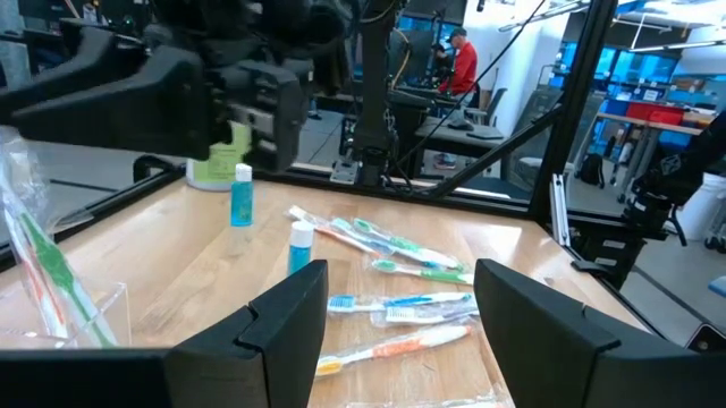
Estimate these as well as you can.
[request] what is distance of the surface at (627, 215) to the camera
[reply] Around 0.786m.
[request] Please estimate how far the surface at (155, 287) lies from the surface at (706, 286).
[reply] About 3.423m apart.
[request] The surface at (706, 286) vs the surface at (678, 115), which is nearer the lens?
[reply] The surface at (706, 286) sits closer.
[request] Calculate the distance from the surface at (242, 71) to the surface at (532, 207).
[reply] About 0.698m.
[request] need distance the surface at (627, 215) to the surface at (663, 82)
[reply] ~5.054m
